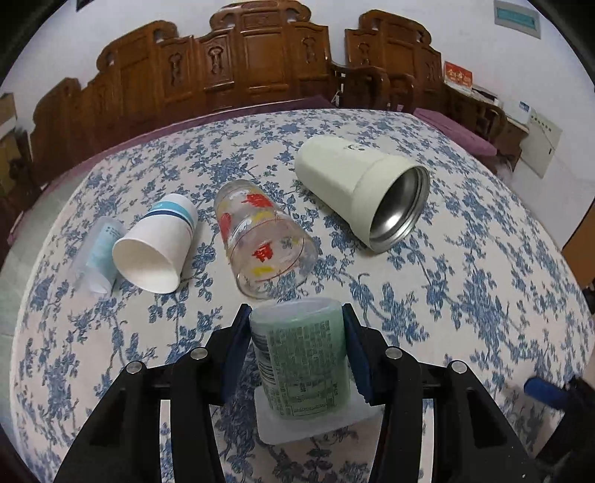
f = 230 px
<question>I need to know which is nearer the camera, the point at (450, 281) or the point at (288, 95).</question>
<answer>the point at (450, 281)</answer>
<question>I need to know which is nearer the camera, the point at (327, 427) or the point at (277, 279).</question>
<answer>the point at (327, 427)</answer>
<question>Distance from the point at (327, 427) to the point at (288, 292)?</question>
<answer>roughly 4.5 inches</answer>
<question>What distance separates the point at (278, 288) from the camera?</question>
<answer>roughly 7.6 inches</answer>
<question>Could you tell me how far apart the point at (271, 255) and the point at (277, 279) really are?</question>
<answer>roughly 1.1 inches</answer>
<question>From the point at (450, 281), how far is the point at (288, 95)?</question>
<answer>roughly 46.6 inches</answer>
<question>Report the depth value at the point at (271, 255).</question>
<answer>roughly 8.5 inches</answer>
